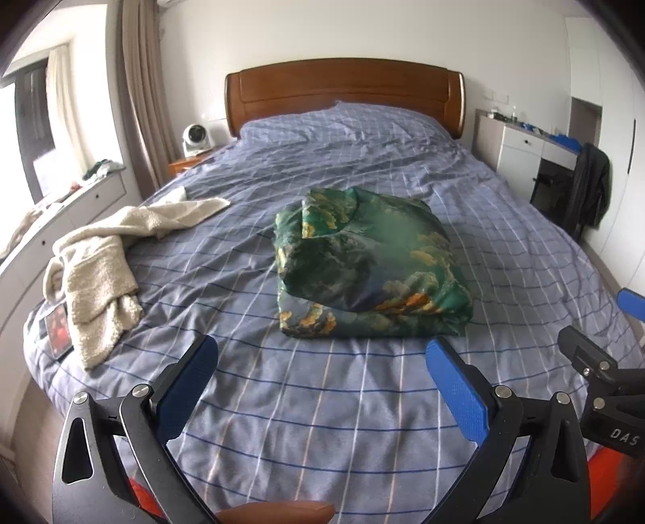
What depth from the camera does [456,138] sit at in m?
1.513

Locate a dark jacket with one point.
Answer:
[590,186]

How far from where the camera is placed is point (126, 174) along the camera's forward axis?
5.041 ft

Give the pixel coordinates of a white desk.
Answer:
[523,148]

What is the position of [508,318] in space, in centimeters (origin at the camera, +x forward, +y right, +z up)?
(30.6, 29.5, -7.9)

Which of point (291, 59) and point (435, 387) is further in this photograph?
point (291, 59)

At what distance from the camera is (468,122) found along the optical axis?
152.1cm

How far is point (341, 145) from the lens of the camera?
47.65 inches

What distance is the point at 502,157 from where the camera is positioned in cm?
126.6

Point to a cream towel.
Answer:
(100, 262)

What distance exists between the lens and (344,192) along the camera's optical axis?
1.433ft

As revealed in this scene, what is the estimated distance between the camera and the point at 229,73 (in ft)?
4.865

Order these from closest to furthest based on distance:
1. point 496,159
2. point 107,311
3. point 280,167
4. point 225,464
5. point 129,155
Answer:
1. point 225,464
2. point 107,311
3. point 280,167
4. point 496,159
5. point 129,155

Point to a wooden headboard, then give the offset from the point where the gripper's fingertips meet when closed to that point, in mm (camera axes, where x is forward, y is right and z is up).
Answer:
(342, 94), offset (1333, 156, 1260)

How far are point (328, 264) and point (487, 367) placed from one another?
0.801ft

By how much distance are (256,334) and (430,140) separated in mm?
1435

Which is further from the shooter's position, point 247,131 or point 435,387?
point 247,131

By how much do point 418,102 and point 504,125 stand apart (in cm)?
64.8

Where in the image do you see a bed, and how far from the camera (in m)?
(322, 423), 0.228 m

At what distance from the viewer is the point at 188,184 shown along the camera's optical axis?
85.5 centimetres

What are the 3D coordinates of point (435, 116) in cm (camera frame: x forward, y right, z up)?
(144.2, 84.1, 110.7)

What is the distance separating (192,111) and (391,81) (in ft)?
5.555

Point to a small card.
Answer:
[56,334]
